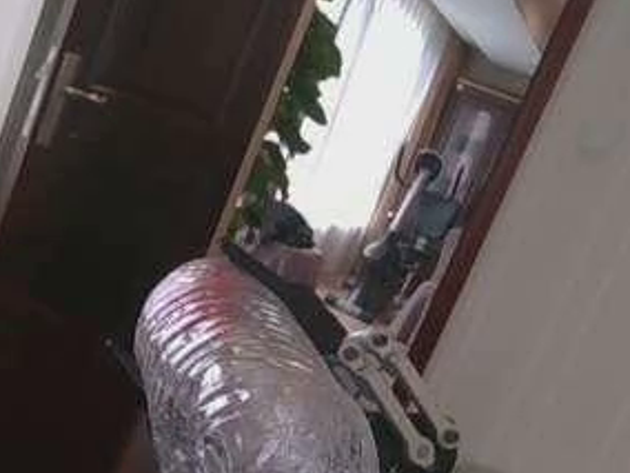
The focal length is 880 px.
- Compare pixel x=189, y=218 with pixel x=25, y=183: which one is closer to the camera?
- It's pixel x=25, y=183.
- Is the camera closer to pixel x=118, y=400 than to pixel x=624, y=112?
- yes
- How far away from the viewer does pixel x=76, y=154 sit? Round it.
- Around 217 cm.
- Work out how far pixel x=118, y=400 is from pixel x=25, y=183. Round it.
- ~158 cm
